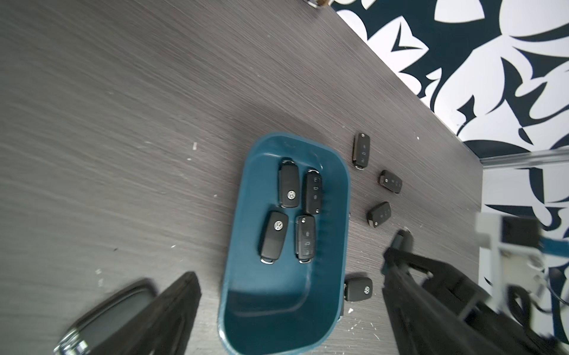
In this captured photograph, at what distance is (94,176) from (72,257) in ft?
0.257

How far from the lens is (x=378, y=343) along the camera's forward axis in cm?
38.6

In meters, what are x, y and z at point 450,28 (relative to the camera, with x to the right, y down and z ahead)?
(0.339, -0.281, 0.415)

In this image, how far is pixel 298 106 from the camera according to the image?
13.87 inches

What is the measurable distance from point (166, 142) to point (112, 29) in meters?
0.137

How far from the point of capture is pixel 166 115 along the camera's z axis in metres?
0.253

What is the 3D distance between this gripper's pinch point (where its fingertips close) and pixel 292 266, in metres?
0.230

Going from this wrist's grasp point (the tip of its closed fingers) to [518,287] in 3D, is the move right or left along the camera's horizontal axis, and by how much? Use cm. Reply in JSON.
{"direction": "right", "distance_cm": 20.7}

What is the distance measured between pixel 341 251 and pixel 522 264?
0.574 feet

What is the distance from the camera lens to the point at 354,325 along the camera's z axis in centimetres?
36.3

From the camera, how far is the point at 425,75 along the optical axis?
0.520m

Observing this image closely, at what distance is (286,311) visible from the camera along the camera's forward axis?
0.287 m

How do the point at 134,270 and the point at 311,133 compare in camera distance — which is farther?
the point at 311,133

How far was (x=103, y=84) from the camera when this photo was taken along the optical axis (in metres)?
0.226

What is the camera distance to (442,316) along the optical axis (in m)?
0.064

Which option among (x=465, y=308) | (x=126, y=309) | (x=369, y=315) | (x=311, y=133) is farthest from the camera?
(x=369, y=315)

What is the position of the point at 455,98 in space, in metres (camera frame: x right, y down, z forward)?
(0.464, -0.191, 0.555)

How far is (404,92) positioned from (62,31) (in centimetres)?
64.0

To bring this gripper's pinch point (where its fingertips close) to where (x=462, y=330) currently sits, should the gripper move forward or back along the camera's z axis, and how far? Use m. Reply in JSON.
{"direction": "back", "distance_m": 0.036}

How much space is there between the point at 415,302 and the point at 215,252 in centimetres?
24.5

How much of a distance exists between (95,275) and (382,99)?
56.8cm

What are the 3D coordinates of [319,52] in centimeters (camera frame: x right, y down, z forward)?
(6.0, -21.9, 39.2)

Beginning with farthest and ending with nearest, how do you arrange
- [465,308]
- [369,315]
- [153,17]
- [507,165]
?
[507,165], [369,315], [153,17], [465,308]

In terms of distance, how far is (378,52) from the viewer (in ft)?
1.635

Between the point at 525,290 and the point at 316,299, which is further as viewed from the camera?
the point at 316,299

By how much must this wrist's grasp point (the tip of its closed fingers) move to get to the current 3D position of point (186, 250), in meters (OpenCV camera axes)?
(-0.128, 0.042, 0.152)

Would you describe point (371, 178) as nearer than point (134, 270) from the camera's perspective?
No
